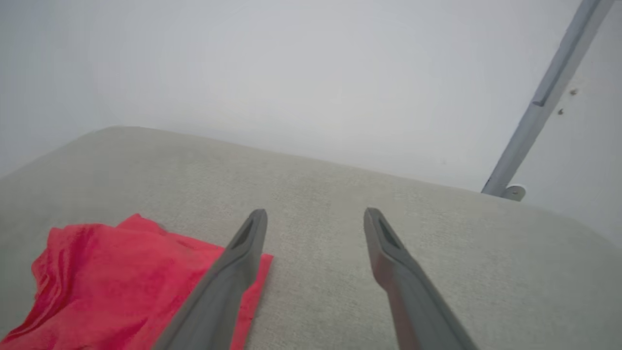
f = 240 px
Question: Looking at this photo, is pixel (377, 236) or pixel (285, 167) farther from where the picture was taken?
Answer: Pixel (285, 167)

Question: What is the depth separation between pixel (372, 313) and pixel (428, 237), the farther of the two?
Answer: Roughly 2.9 inches

Question: How far back from the lens is pixel (95, 290)?
Answer: Roughly 8.1 inches

Question: Length of the straight line joining pixel (377, 236) and pixel (138, 243)?
Answer: Roughly 9.5 inches

Question: How far off is pixel (214, 183) from whoever took this picture?
Answer: Roughly 15.4 inches

